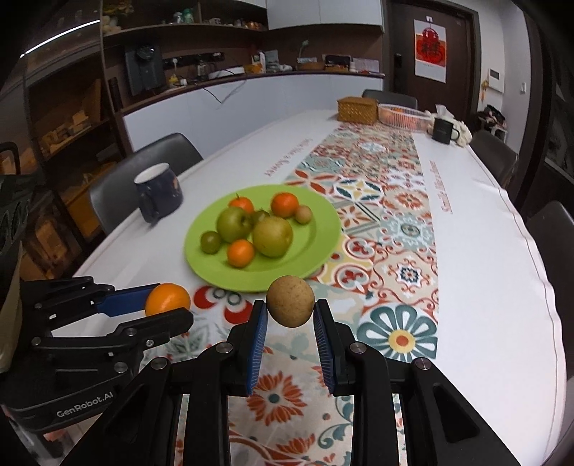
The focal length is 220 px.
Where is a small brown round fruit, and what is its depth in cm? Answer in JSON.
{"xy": [291, 301], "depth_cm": 10.9}
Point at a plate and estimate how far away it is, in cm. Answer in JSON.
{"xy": [323, 233], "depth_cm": 28.8}
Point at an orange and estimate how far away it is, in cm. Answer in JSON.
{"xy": [167, 299], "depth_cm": 12.6}
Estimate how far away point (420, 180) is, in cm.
41.7
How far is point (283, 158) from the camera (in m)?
0.52
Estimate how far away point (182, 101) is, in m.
0.86
